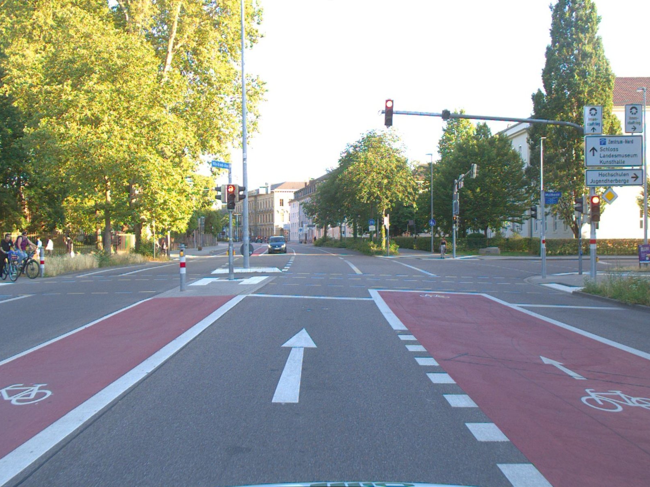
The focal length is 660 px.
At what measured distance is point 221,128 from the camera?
168 feet

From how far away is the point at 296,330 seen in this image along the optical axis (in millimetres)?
10737

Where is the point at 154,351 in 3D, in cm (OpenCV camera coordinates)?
(-226, 137, 873)

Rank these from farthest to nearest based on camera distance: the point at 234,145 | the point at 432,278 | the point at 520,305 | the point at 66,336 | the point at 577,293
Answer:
the point at 234,145
the point at 432,278
the point at 577,293
the point at 520,305
the point at 66,336

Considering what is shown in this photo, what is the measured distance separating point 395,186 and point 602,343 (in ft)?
146

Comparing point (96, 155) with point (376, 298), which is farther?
point (96, 155)

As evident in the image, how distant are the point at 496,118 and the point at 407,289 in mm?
6666

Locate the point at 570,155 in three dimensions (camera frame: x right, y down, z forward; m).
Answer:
(19.17, -6.57, 51.00)

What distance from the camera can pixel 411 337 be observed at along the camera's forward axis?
10.3m

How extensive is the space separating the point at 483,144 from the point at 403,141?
8031 millimetres

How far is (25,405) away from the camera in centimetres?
619

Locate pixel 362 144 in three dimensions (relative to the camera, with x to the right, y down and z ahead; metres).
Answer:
(3.64, -9.26, 64.05)

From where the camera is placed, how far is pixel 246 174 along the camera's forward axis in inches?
1136

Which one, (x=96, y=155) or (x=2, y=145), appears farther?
(x=2, y=145)

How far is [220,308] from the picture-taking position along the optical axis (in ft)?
45.0

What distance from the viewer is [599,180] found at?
850 inches

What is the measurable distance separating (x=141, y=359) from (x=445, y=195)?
53688mm

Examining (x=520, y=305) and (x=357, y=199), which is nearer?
(x=520, y=305)

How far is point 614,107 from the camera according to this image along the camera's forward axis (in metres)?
63.9

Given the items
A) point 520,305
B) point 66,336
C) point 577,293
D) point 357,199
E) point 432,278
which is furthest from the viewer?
point 357,199

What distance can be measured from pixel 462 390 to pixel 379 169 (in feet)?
159

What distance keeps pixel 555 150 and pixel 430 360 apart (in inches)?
1984

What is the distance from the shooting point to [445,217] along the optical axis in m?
60.5
